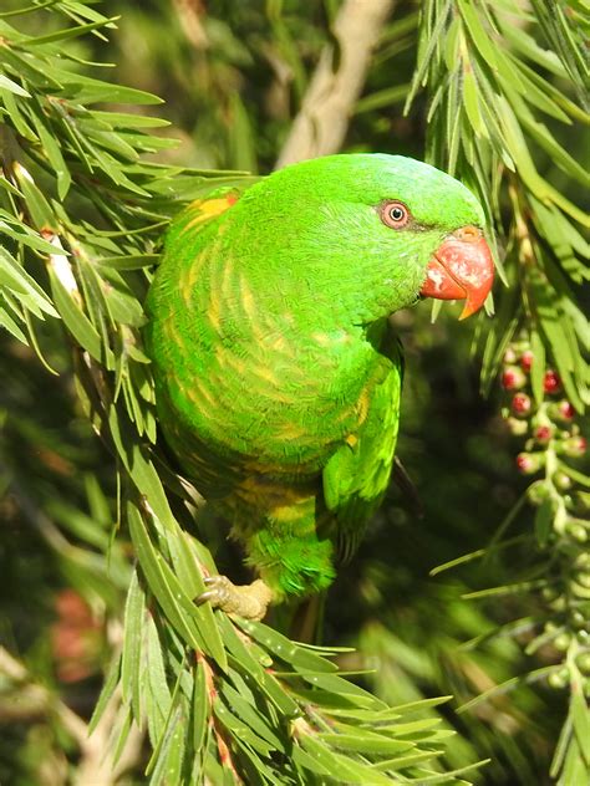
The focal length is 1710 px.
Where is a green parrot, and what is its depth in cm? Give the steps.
Location: (303, 352)
Edge pixels: (224, 610), (362, 154)
Size in pixels = √((362 − 224)² + (610 − 154)²) = 476 px
Real size ≈ 15.7 cm
Distance from the camera = focal length × real size ÷ size in pixels = 1710 × 15.7 ÷ 476 = 56.4 cm
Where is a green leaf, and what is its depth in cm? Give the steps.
Location: (133, 647)
Edge pixels: (135, 571), (136, 720)
Size in pixels = √((136 − 135)² + (720 − 571)²) = 149 px
Real size ≈ 4.4 cm
Distance from the camera = focal length × real size ÷ size in pixels = 1710 × 4.4 ÷ 149 = 50.5 cm
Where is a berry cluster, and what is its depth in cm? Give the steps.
Location: (539, 417)
Edge pixels: (512, 347), (557, 454)
Size in pixels = √((557 − 512)² + (454 − 347)²) = 116 px
Real size ≈ 3.7 cm
Distance from the camera = focal length × real size ÷ size in pixels = 1710 × 3.7 ÷ 116 = 54.5 cm
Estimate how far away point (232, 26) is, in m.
0.723
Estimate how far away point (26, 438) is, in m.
0.658
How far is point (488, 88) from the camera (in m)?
0.510
